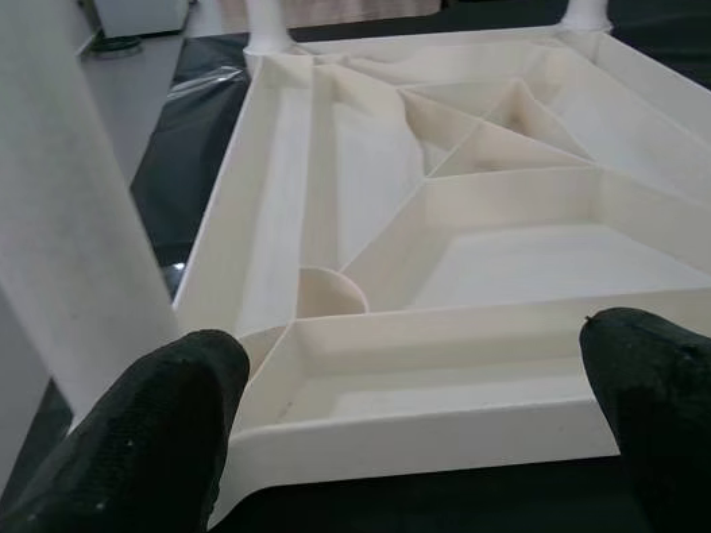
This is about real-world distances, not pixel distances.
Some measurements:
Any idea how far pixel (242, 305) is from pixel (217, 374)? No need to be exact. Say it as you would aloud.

Six inches

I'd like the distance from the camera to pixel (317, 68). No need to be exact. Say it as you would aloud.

Twenty inches

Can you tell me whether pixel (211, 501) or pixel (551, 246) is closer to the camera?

Pixel (211, 501)

